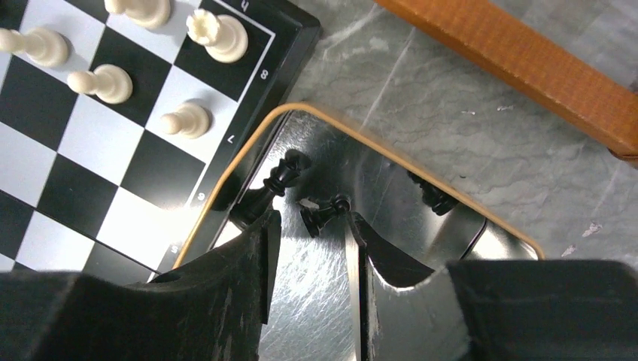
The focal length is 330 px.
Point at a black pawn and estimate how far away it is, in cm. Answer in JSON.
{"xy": [315, 217], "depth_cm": 16.1}
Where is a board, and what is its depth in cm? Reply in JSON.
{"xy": [107, 180], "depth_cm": 15.3}
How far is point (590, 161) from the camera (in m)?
0.16
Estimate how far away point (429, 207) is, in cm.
16.4
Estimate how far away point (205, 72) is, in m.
0.14
